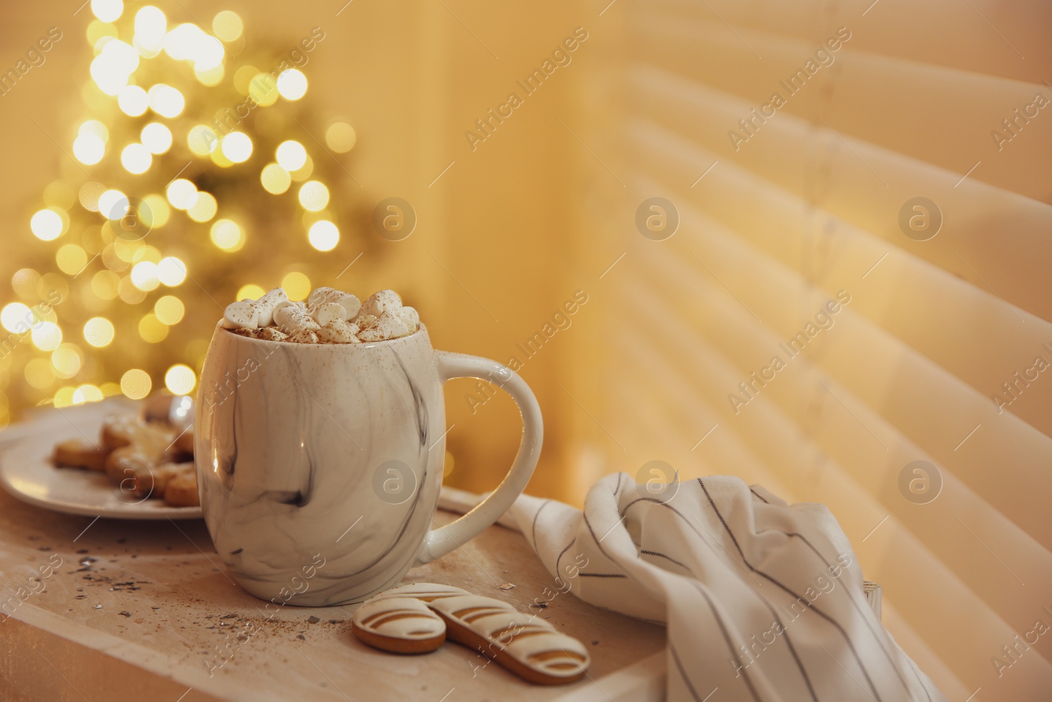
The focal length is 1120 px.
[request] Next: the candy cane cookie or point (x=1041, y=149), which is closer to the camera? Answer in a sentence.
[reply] Of the candy cane cookie and point (x=1041, y=149), the one in front from the camera's view is the candy cane cookie.
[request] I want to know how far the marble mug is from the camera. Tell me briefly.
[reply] The marble mug is at a depth of 40.5 centimeters.
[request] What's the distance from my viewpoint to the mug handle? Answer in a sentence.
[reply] Along the camera's viewing axis, the mug handle is 44.3 centimeters out.
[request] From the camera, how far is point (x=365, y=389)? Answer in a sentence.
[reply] Seen from the camera, point (x=365, y=389) lies at a depth of 40.8 centimeters.
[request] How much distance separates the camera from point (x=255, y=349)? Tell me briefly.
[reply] The picture puts point (x=255, y=349) at a depth of 40.5 centimeters.
